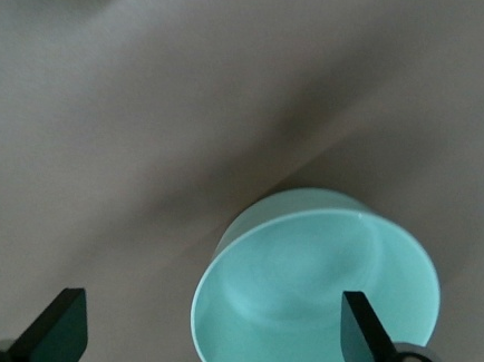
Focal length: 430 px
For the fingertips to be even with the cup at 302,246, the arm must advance 8.3cm.
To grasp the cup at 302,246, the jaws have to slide right.
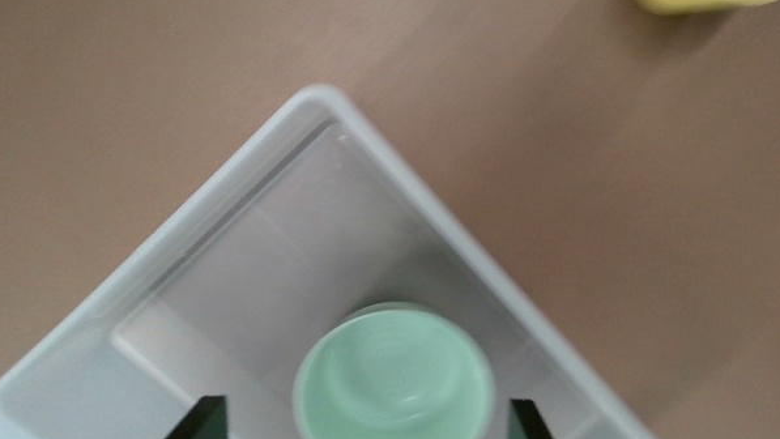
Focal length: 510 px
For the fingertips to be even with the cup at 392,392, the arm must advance 19.4cm.
